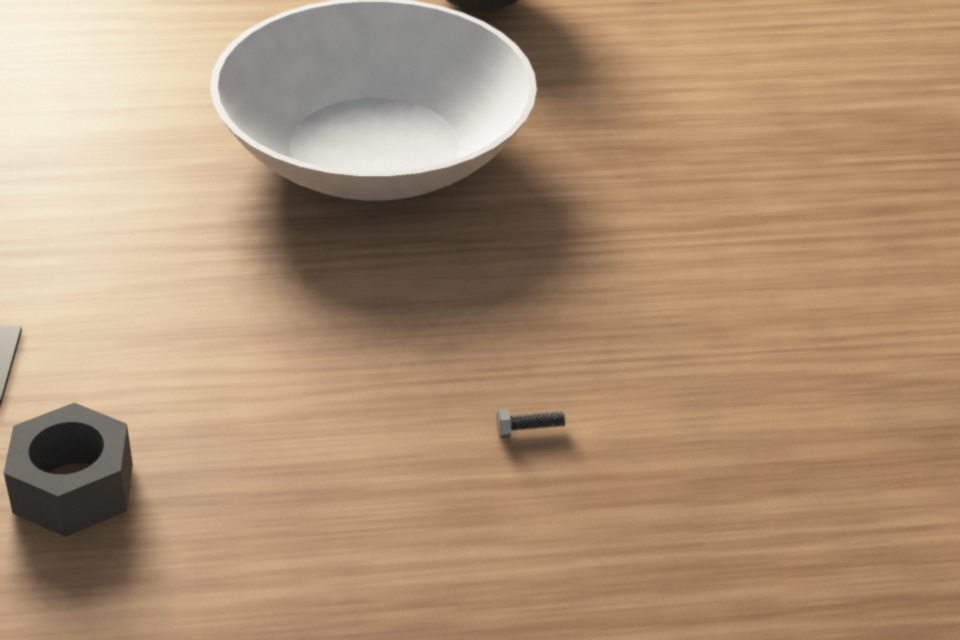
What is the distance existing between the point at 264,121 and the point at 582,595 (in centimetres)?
28.3

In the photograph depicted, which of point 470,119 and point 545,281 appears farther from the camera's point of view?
point 470,119

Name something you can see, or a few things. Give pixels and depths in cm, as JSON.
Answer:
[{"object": "bolt", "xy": [527, 421], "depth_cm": 59.5}, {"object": "nut", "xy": [62, 447], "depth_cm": 57.3}]

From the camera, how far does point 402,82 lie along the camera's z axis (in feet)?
2.479

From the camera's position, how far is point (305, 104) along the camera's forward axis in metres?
0.743

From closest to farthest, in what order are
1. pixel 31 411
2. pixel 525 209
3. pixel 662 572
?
pixel 662 572 < pixel 31 411 < pixel 525 209

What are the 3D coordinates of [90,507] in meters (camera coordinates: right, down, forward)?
(-0.131, 0.063, 0.552)

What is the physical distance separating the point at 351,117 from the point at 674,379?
210mm

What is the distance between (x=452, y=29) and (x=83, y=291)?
8.38 inches

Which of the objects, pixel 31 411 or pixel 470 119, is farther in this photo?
pixel 470 119

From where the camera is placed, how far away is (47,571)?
54.2 cm

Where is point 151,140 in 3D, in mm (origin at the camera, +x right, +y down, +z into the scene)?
(-145, -79, 729)

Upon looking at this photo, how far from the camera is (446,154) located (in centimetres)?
72.3

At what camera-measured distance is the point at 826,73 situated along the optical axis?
0.792 metres

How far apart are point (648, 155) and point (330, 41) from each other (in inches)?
6.08

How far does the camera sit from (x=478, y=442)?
0.595 meters

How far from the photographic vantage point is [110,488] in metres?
0.552

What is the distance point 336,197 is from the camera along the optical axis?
703mm
